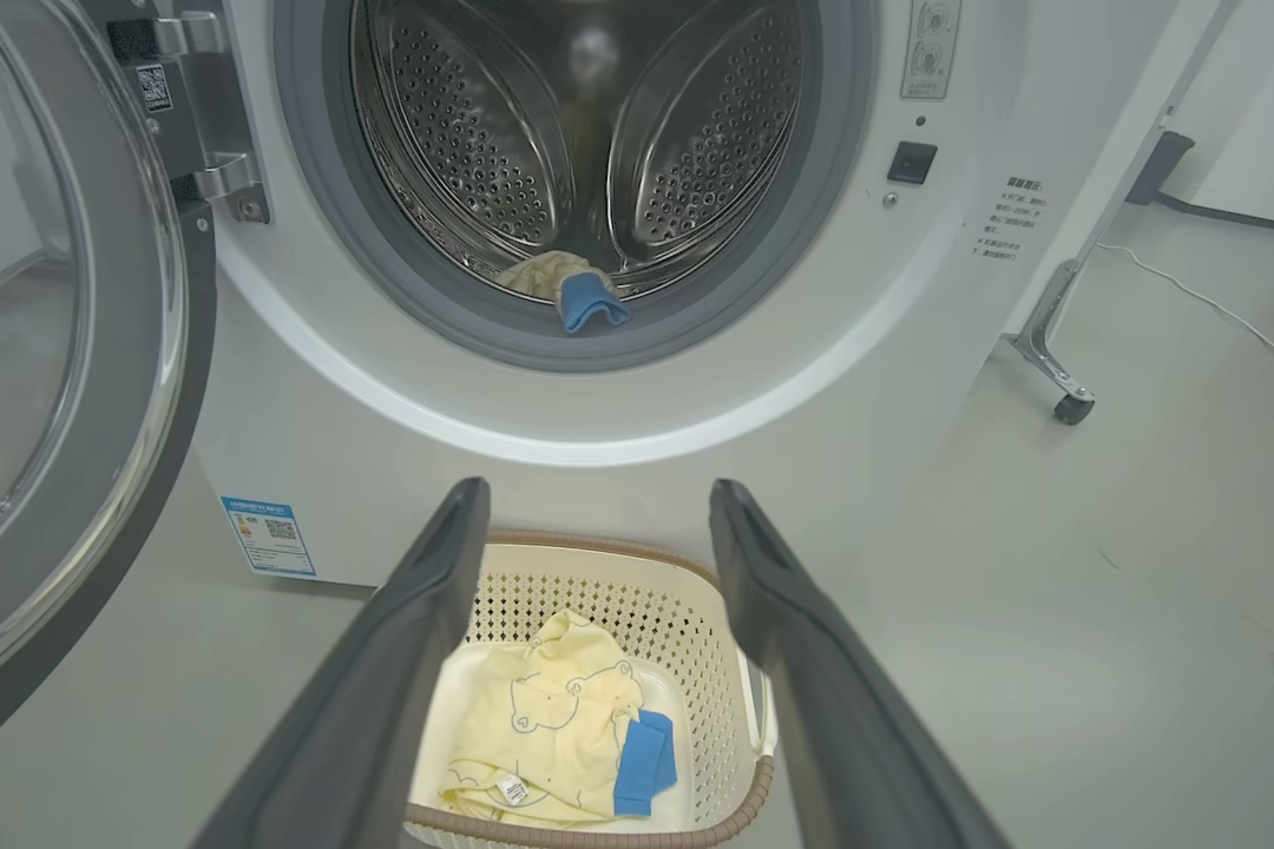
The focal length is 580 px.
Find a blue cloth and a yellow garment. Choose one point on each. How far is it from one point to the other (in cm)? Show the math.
Blue cloth: pixel (590, 298), depth ≈ 42.3 cm
Yellow garment: pixel (558, 699), depth ≈ 48.7 cm
Difference in the image plane ≈ 32.6 cm
Depth difference = 48.7 − 42.3 = 6.4 cm
Total distance = √(difference in the image plane² + depth difference²) = √(32.6² + 6.4²) = 33.2 cm
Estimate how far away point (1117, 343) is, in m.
1.280
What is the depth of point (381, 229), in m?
0.368
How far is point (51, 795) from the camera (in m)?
0.427
